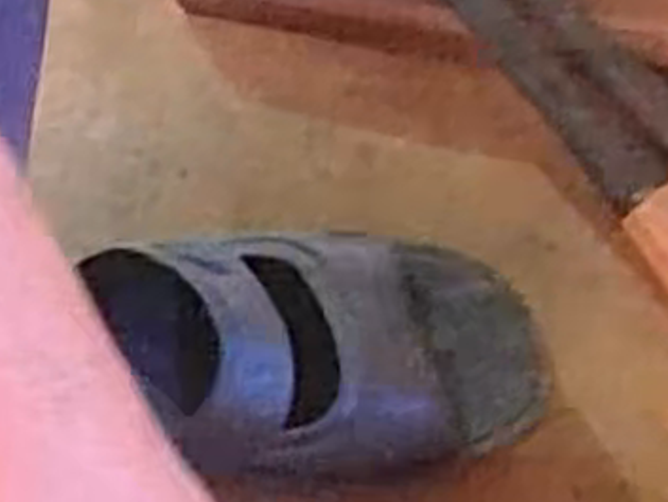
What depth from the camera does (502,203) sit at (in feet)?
2.07

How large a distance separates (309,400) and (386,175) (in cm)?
14.0

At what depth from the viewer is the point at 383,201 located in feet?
2.07

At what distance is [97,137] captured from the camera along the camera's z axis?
2.041 feet

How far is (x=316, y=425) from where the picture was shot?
1.728 ft

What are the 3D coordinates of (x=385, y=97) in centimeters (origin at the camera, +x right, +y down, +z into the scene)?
(2.3, -6.9, 64.7)

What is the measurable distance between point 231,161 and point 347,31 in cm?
8.3

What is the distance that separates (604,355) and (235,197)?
0.17 meters

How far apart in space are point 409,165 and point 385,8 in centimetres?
7.0

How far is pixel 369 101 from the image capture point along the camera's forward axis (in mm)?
646

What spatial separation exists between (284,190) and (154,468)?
13.53 inches

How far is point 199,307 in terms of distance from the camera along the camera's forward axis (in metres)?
0.53

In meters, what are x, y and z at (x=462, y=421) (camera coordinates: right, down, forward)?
(0.048, 0.064, 0.553)

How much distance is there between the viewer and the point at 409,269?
0.58 metres

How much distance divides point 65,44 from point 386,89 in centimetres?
14.7

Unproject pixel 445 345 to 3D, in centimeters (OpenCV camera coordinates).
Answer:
(4.3, 3.6, 56.7)

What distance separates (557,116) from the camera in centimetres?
61.7

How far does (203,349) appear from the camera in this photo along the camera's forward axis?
520 mm
